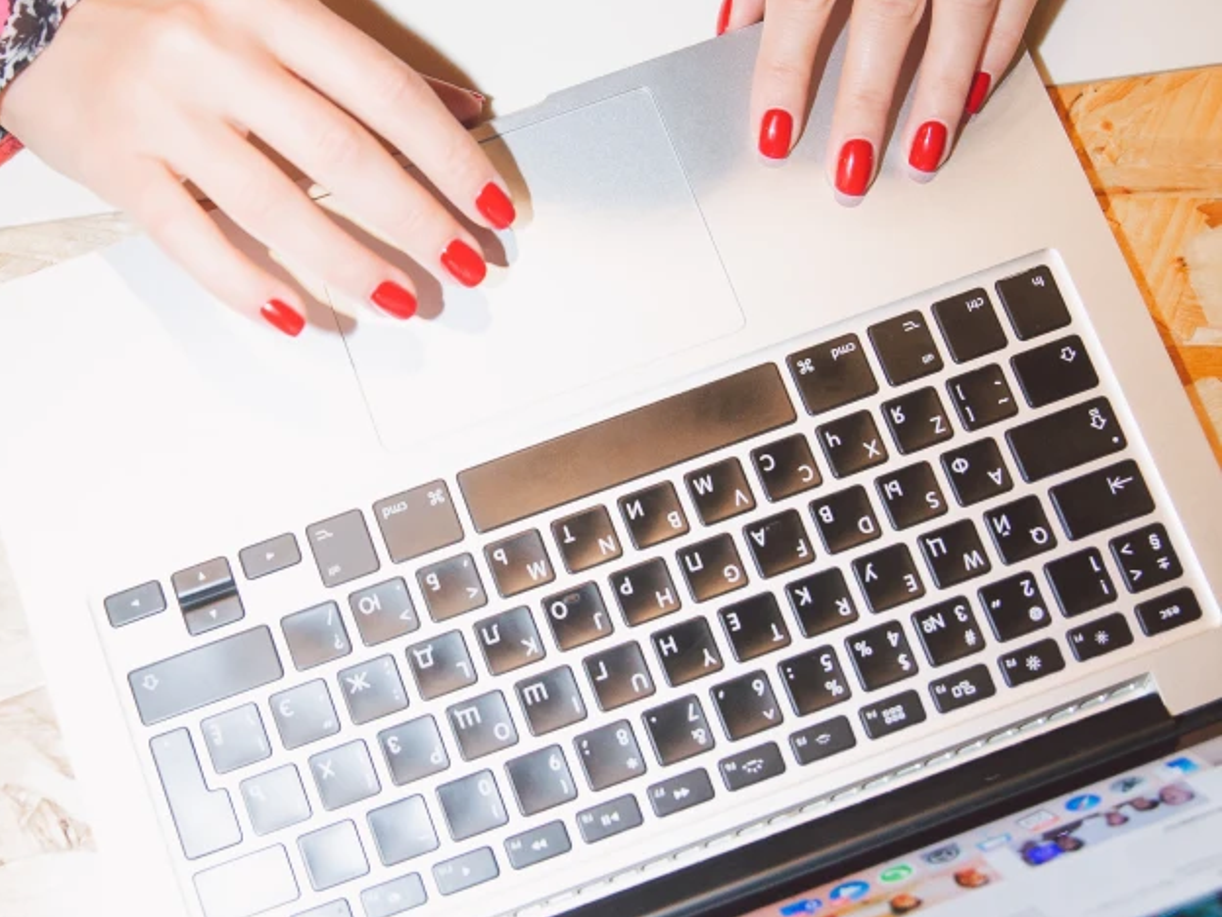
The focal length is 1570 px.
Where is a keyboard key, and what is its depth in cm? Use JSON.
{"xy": [204, 675], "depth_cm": 41.3}
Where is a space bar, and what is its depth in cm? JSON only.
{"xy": [625, 447], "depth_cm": 41.7}
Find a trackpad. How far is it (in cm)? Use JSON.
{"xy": [561, 283], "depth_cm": 42.6}
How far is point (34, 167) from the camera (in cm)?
46.6
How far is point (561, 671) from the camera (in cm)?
40.8
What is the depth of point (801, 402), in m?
0.418
